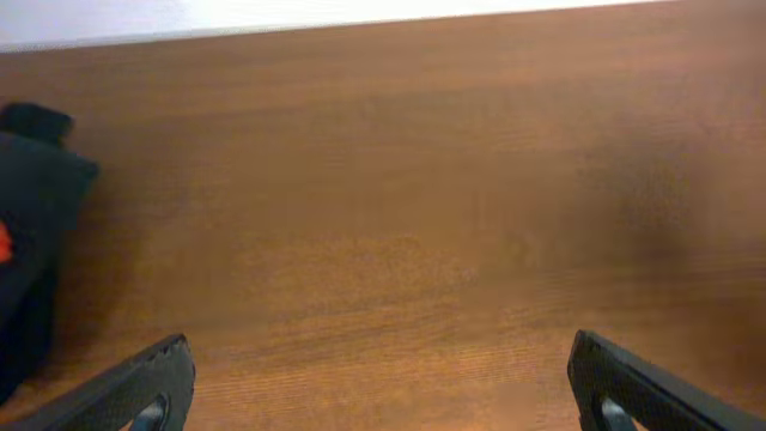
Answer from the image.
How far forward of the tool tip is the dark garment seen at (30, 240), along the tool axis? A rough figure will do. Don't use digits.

Fifteen centimetres

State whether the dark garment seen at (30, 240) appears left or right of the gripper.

Left

